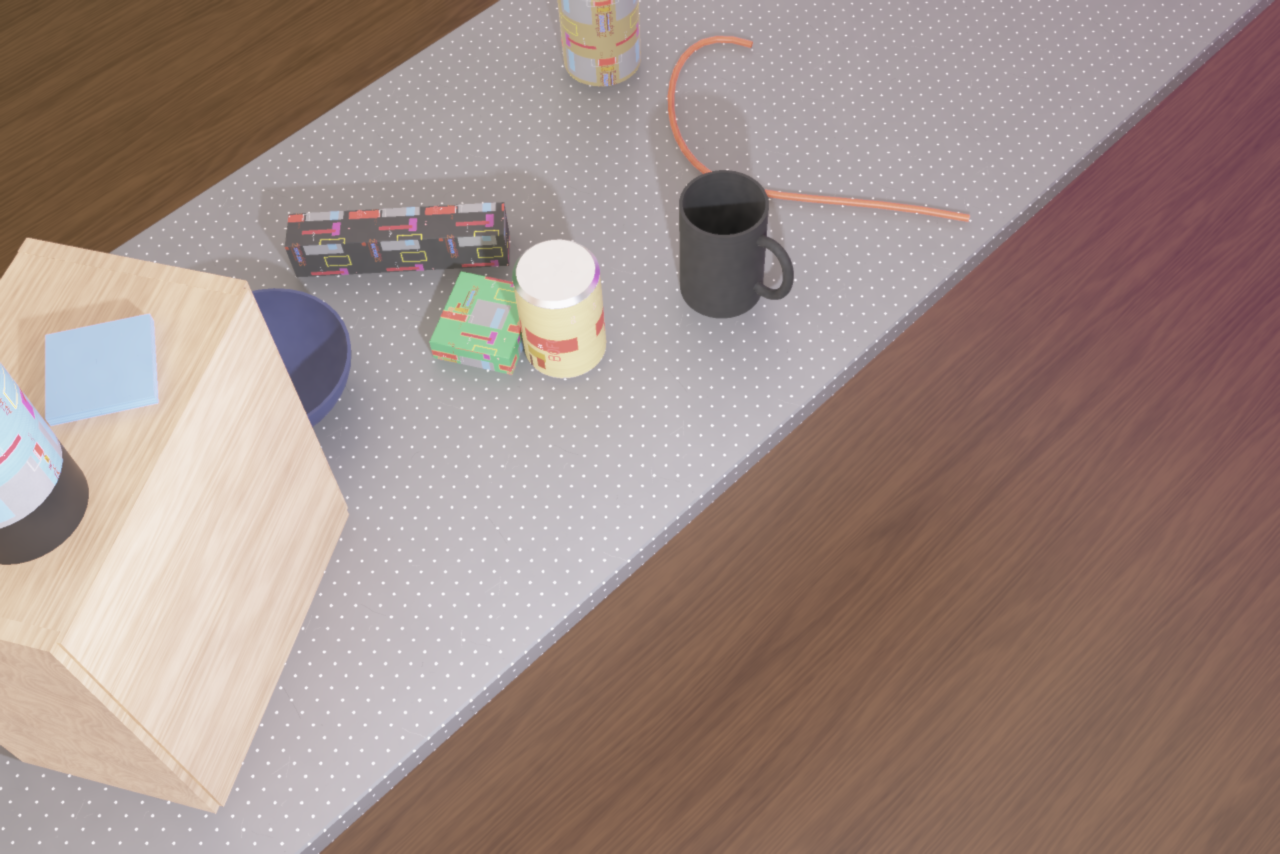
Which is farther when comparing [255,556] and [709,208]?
[709,208]

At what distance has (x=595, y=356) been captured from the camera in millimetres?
1181

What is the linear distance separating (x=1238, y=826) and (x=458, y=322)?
4.546 ft

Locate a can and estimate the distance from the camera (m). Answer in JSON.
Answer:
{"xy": [560, 308], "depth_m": 1.101}

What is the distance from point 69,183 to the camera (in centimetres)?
261.8

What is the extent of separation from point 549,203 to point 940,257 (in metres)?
0.380

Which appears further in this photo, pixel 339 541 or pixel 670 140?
pixel 670 140

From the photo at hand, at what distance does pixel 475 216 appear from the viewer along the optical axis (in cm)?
123.6

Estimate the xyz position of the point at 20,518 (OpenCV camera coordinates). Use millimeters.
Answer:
(-341, 50, 732)

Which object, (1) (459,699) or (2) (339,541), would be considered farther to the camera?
(2) (339,541)

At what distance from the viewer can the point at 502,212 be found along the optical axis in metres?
1.238

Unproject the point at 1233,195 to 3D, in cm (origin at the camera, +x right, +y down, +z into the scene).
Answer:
(111.8, -43.6, 250.7)

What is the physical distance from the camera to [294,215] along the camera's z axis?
124.4 centimetres

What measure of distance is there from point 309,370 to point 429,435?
0.132 metres

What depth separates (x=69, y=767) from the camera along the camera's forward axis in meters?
0.987

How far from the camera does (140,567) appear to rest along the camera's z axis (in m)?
0.803

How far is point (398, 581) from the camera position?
42.82 inches

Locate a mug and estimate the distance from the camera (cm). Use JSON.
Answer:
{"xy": [727, 261], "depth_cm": 115.2}

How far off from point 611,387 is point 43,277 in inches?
19.03
